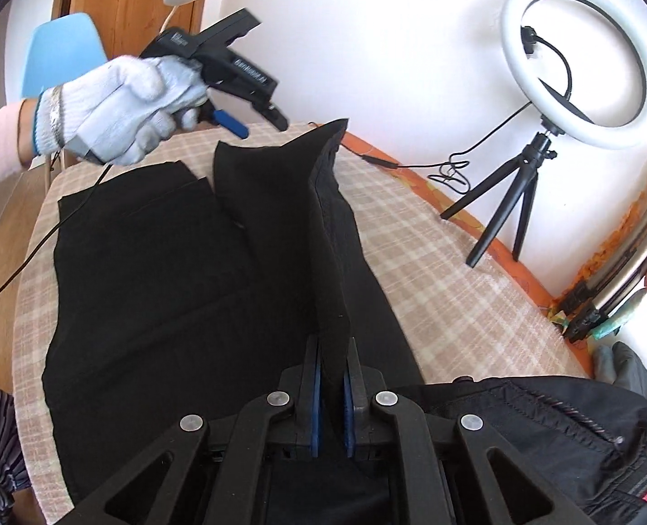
**Question:** Please give distance of the surface at [429, 282] from the pants at pixel [164, 274].
**Answer:** around 256 mm

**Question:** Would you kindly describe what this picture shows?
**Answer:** A black gripper reaches over dark clothing on a checkered cloth, while a gloved hand holds another black gripper and a ring light stands on a small tripod nearby.

**Question:** Estimate depth: the pants at pixel [164, 274].
**Answer:** around 206 mm

**Question:** is the surface at [435, 156] behind the surface at [429, 282] depth-wise
**Answer:** yes

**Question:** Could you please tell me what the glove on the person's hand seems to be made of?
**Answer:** It seems to be made of white knitted fabric with a grey coating over the palm and fingers.

**Question:** Camera-to-surface at [482, 318] range?
**Answer:** around 263 mm

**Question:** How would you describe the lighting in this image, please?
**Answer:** Bright and mostly even.

